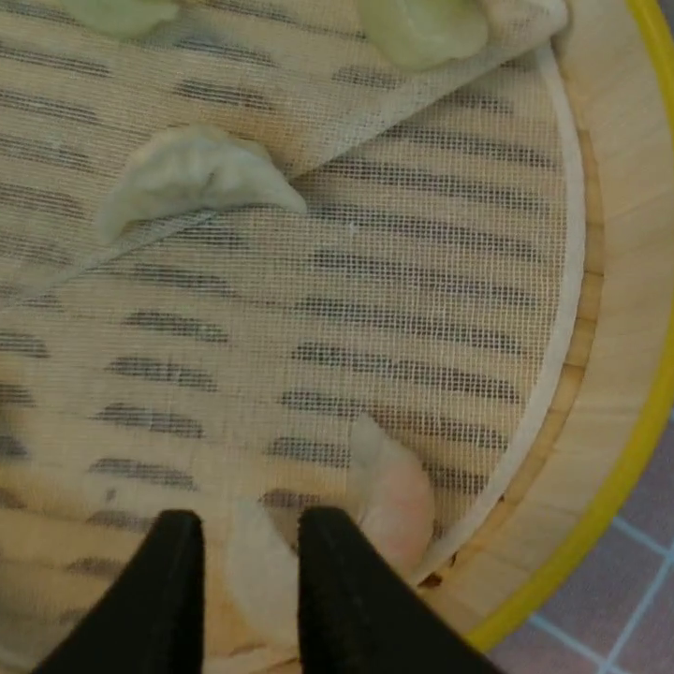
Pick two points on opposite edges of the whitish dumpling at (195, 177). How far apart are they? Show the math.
Real size ≈ 2.5 cm
Edge pixels: (187, 126), (200, 208)
Size in the image = √((200 - 187)² + (208 - 126)²) = 83 px
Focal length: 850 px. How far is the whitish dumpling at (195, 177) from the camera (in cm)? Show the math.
Distance = focal length × real size / size in the image = 850 × 2.5 / 83 = 25.6 cm
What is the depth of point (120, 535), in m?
0.24
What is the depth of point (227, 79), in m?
0.25
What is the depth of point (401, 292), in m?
0.25
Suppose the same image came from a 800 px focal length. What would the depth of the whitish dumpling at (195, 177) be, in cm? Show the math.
Distance = focal length × real size / size in the image = 800 × 2.5 / 83 = 24.1 cm
